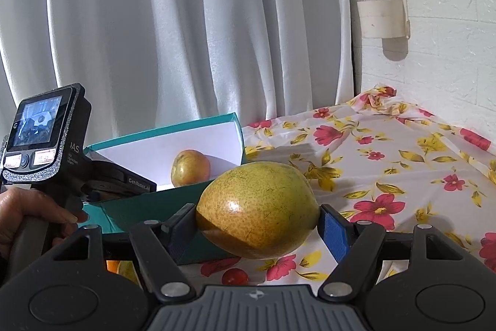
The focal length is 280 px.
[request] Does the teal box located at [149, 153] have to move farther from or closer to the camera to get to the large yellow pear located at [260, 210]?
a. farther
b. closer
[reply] b
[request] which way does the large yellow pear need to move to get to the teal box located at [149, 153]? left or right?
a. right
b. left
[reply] b
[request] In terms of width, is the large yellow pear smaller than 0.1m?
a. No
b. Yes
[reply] b
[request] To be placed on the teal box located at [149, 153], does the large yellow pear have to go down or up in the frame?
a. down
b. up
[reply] b
